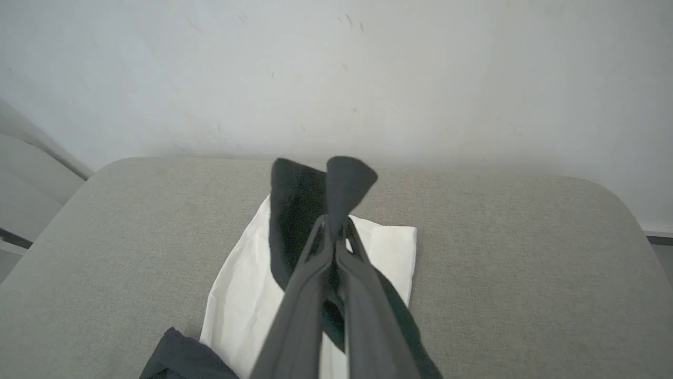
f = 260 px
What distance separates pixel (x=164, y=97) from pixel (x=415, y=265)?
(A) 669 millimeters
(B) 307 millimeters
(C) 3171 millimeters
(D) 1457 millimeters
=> A
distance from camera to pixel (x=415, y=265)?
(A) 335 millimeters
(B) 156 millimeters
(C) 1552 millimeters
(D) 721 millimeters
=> A
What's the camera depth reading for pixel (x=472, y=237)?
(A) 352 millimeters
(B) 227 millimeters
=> A
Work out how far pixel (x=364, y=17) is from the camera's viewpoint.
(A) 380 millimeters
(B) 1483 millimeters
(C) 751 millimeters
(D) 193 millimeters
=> A
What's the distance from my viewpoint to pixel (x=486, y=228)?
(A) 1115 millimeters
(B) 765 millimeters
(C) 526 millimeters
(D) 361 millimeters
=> D
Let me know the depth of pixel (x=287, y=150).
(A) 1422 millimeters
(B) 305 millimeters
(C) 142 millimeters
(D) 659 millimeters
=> D
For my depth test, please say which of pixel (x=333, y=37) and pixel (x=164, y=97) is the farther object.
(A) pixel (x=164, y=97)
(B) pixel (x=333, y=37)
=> A
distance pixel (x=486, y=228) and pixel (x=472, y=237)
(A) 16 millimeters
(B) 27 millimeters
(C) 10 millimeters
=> B
